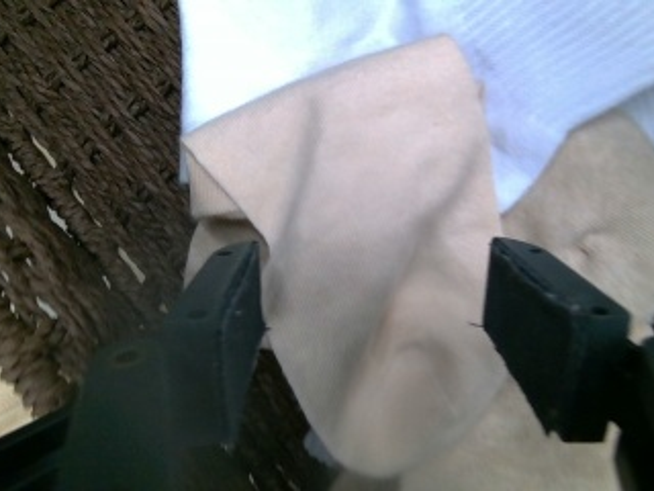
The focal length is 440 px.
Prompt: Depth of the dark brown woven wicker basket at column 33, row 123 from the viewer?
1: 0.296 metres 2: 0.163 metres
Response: 2

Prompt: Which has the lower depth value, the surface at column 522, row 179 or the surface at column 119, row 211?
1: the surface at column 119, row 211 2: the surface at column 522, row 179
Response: 2

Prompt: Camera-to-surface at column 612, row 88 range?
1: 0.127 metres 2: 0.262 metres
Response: 1

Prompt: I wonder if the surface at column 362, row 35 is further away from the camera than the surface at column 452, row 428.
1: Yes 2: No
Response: 1

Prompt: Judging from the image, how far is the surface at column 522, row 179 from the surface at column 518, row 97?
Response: 0.025 metres

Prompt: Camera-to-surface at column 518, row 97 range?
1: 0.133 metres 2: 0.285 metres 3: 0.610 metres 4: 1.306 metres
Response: 1

